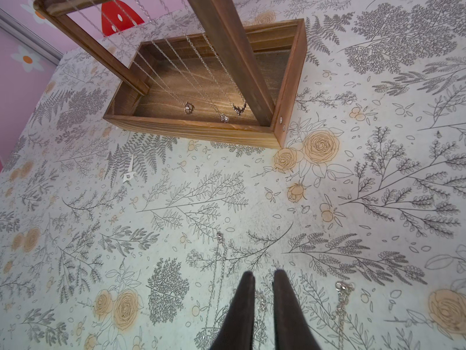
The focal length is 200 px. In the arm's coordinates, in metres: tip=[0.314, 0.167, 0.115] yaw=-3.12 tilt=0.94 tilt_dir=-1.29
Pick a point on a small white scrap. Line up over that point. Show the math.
Small white scrap: pixel (128, 175)
Going straight down, the gripper lands at: (296, 277)
Error right in the image ≈ -0.260 m
Error up in the image ≈ 0.130 m
Image right, in the arm's axes = (cos(yaw), sin(yaw)) = (cos(-3.12), sin(-3.12)) = (-1.000, -0.022)
Image up, in the arm's axes = (-sin(yaw), cos(yaw)) = (0.022, -1.000)
Move = error right × image right + error up × image up = -0.260 × (-1.000, -0.022) + 0.130 × (0.022, -1.000) = (0.263, -0.124) m
Goal = tip + move = (0.314, 0.167) + (0.263, -0.124) = (0.577, 0.043) m
Distance to move = √(0.263² + (-0.124)²) = 0.291 m
Lined up before the move (within 0.02 m)? 0.291 ≥ 0.02, so no
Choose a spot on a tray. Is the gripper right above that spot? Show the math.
Tray: pixel (197, 131)
Going straight down, the gripper lands at: (296, 277)
Error right in the image ≈ -0.110 m
Error up in the image ≈ 0.151 m
Image right, in the arm's axes = (cos(yaw), sin(yaw)) = (cos(-3.12), sin(-3.12)) = (-1.000, -0.022)
Image up, in the arm's axes = (-sin(yaw), cos(yaw)) = (0.022, -1.000)
Move = error right × image right + error up × image up = -0.110 × (-1.000, -0.022) + 0.151 × (0.022, -1.000) = (0.113, -0.149) m
Goal = tip + move = (0.314, 0.167) + (0.113, -0.149) = (0.427, 0.018) m
Distance to move = √(0.113² + (-0.149)²) = 0.187 m
Lined up (within 0.02 m)? 0.187 ≥ 0.02, so no
